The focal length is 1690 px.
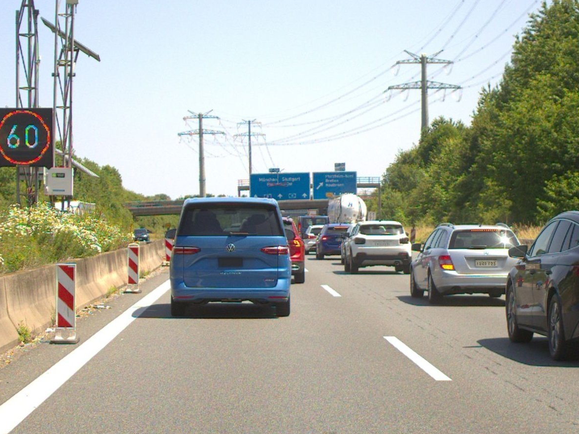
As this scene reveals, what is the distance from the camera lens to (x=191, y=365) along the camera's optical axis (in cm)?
1765

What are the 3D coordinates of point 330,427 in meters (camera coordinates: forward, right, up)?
(12.40, 0.30, -1.54)

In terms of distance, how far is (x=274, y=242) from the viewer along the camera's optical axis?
84.3 ft

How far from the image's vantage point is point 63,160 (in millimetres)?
31597

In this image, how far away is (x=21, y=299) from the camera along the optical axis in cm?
2050

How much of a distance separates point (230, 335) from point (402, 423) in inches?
372

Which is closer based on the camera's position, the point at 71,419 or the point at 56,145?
the point at 71,419

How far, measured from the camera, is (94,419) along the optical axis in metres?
12.7

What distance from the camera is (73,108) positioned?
3666cm

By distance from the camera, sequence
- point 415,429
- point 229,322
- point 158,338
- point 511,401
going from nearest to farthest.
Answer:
point 415,429 < point 511,401 < point 158,338 < point 229,322

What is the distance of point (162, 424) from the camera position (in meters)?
12.5

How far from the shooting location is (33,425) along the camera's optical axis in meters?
12.4

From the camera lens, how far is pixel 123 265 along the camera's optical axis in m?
36.4

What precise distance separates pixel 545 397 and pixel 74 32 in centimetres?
2463

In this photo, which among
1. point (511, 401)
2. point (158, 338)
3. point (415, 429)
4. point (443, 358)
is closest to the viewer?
point (415, 429)

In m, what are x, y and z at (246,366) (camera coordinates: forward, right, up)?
(17.58, -0.45, -1.55)

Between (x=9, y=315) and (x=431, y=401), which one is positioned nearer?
(x=431, y=401)

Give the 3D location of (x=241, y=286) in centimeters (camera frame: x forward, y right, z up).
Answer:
(2570, -72, -105)

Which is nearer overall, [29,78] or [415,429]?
[415,429]

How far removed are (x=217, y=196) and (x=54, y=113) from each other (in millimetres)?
6273

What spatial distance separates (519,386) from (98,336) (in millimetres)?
7435

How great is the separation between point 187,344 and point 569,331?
4909 millimetres

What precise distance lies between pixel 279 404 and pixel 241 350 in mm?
5953
